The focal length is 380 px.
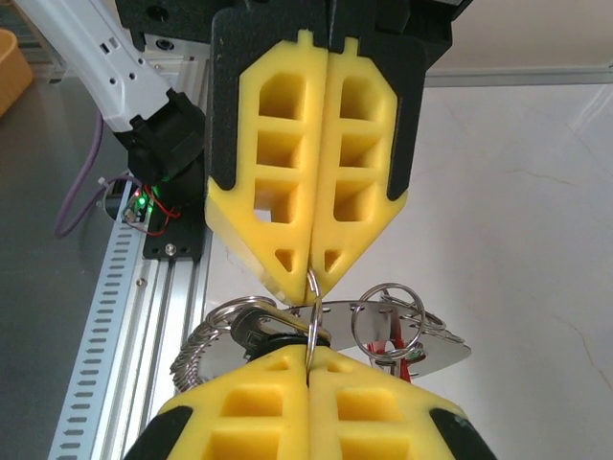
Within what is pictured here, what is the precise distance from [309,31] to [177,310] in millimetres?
388

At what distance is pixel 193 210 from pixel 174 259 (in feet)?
0.22

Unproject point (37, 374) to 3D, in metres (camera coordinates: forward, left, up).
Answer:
(0.387, 0.277, -0.150)

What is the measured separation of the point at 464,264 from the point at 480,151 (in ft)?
0.63

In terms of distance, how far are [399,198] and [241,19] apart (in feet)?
0.19

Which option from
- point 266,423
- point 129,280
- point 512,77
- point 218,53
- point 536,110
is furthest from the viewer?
point 512,77

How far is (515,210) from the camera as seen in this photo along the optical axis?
19.21 inches

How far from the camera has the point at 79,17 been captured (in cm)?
31.1

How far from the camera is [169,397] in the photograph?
1.225ft

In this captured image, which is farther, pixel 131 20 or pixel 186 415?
pixel 131 20

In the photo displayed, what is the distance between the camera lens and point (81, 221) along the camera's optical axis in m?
0.48

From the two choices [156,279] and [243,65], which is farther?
[156,279]

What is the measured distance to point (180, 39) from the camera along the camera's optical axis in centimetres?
11.3

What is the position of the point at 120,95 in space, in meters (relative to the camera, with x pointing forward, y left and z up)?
(0.341, 0.168, 0.123)

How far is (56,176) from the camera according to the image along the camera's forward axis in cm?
52.0

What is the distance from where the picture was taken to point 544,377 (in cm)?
38.2

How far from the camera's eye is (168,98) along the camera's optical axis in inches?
14.70

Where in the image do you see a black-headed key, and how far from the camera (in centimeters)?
(274,332), 9.8 centimeters

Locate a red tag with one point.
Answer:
[404, 369]
